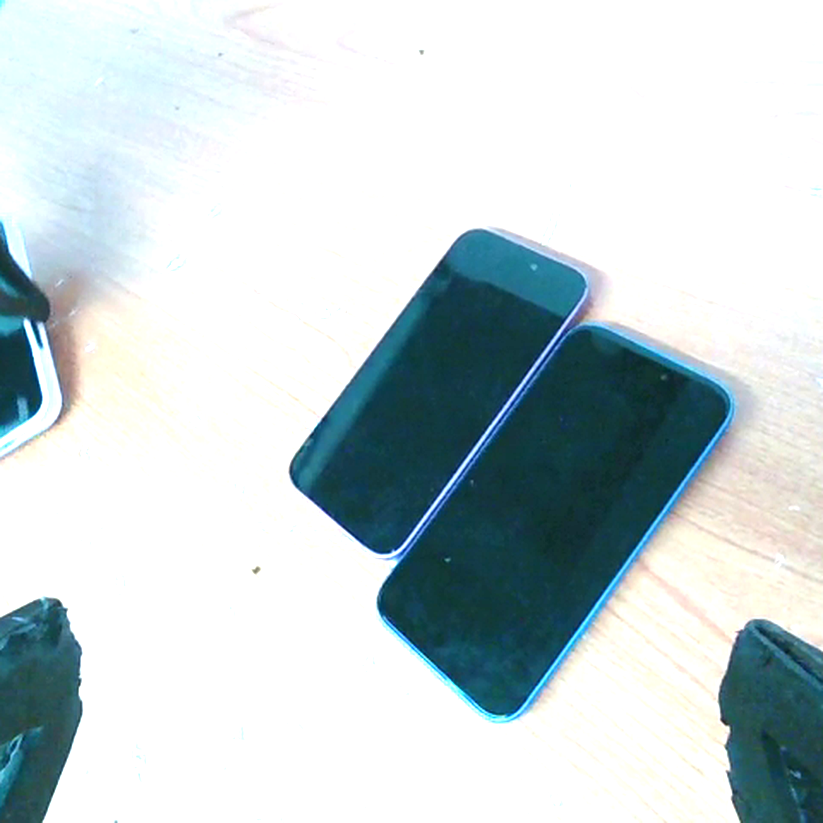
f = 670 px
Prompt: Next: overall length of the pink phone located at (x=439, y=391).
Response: 5.7 in

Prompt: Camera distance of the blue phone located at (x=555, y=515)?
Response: 9.8 in

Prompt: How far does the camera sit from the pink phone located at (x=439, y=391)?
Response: 11.3 in

